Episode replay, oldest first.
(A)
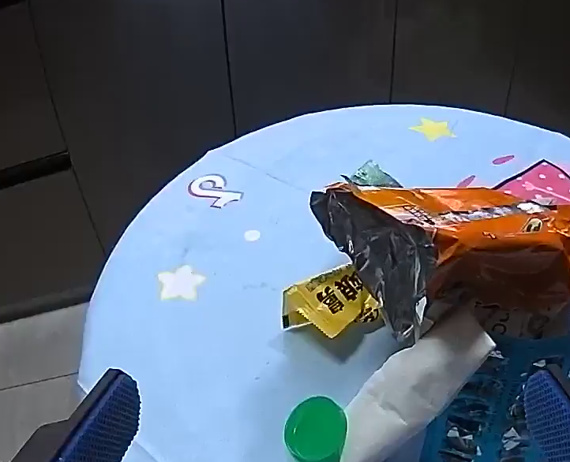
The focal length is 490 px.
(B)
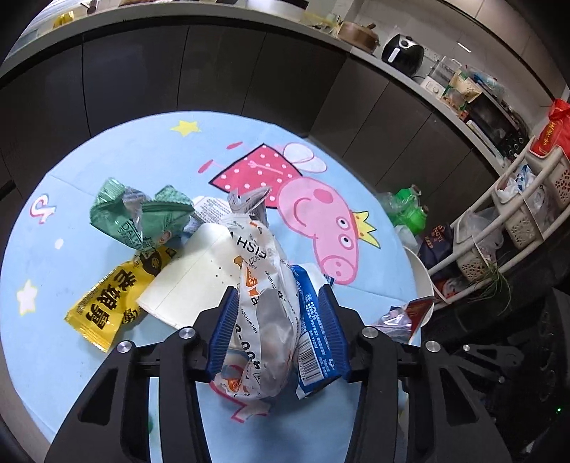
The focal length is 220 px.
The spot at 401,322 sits 132 mm from the camera.
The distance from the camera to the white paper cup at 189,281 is 133 mm.
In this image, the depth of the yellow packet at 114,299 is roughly 128 mm.
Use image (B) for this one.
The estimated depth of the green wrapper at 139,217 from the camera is 113 mm.
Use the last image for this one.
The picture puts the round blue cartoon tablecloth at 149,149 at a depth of 248 mm.
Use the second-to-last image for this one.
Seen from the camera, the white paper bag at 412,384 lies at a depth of 213 mm.
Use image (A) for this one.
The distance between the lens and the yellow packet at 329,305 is 305 mm.
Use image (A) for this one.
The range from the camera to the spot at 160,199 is 449 mm.
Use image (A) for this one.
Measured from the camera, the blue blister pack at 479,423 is 213 mm away.
